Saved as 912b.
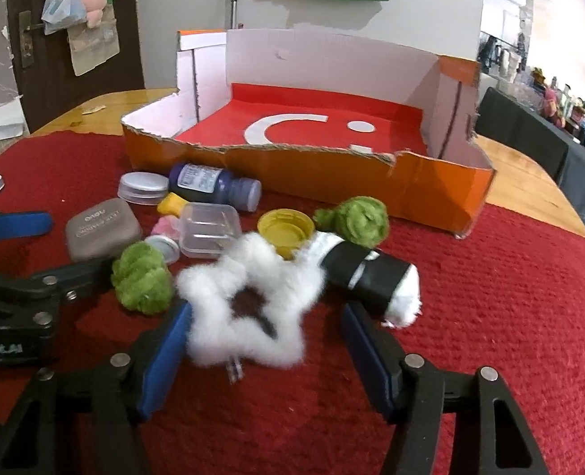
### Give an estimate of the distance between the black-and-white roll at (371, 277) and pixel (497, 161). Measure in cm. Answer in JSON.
{"value_cm": 35.2}

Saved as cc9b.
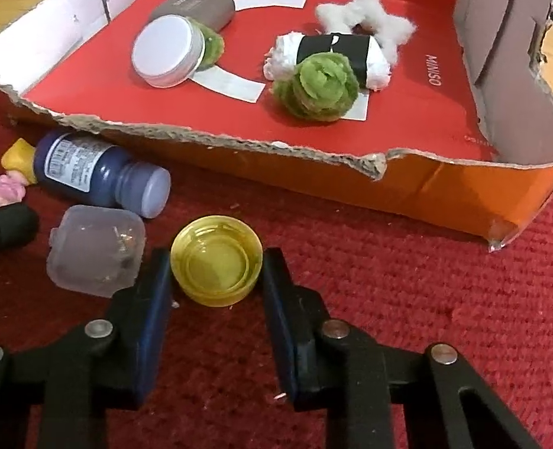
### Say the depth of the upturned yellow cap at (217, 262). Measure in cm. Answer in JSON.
{"value_cm": 12.3}

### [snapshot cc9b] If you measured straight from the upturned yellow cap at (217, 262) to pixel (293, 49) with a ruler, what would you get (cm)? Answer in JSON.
{"value_cm": 11.6}

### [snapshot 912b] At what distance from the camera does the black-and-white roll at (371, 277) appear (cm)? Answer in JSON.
{"value_cm": 11.7}

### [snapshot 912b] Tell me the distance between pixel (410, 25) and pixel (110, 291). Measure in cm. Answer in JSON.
{"value_cm": 136.2}

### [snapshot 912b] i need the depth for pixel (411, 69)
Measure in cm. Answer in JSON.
{"value_cm": 26.6}

